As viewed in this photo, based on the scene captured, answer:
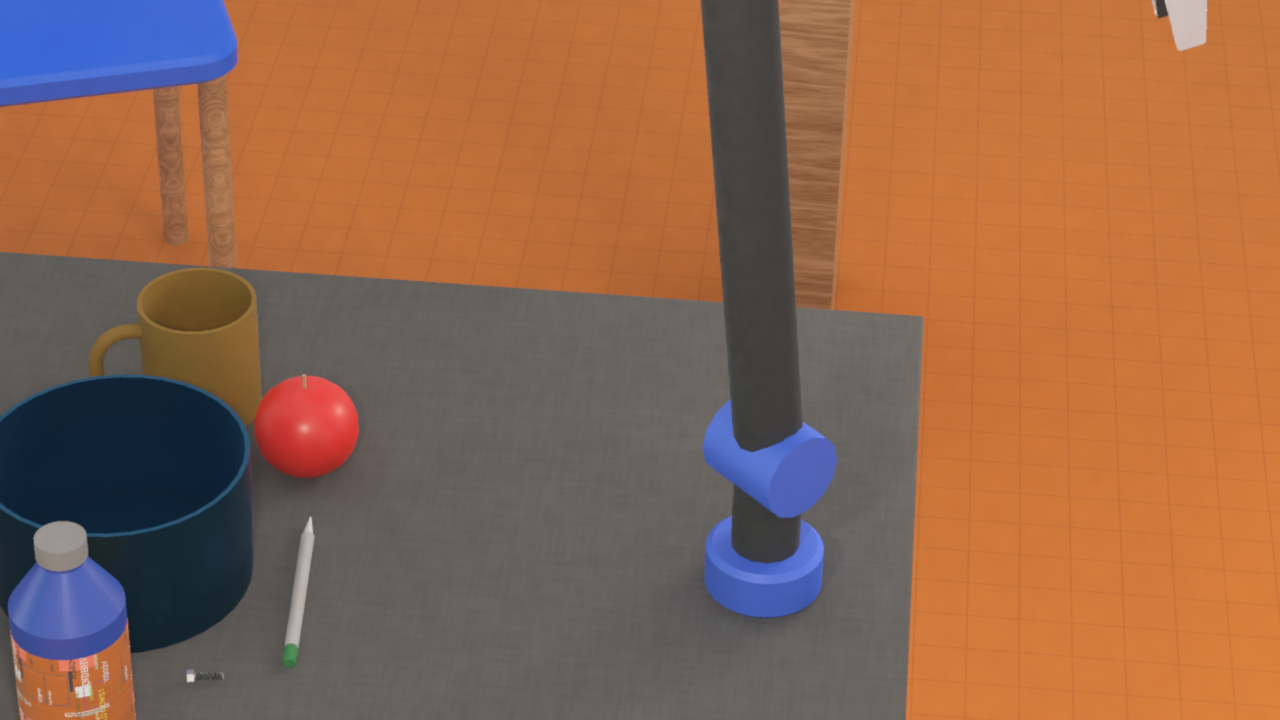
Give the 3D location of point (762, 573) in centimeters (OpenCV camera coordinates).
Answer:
(7.7, 13.4, 209.8)

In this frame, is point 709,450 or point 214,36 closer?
point 709,450

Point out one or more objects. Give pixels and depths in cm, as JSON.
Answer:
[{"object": "pen", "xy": [298, 597], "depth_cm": 211.1}, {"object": "pot", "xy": [130, 483], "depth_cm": 220.1}]

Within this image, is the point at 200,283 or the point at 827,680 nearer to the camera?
the point at 827,680

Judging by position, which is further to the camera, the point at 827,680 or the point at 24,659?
the point at 827,680

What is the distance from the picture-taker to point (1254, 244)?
381.9 cm

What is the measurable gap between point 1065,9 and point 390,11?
861 millimetres

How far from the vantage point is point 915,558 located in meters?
3.33

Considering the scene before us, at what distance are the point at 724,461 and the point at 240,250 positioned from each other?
5.823 feet

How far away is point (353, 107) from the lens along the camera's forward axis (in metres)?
4.03

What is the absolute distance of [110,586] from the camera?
193.9cm

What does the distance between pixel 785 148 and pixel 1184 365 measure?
1.77 m

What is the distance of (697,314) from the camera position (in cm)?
239.5

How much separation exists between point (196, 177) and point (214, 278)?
163.8cm

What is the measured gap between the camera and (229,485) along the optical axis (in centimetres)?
206.3

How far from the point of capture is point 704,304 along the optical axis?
240.6cm

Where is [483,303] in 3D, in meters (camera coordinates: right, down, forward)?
(-0.113, -0.041, 2.401)

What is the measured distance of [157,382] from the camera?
2.15 m
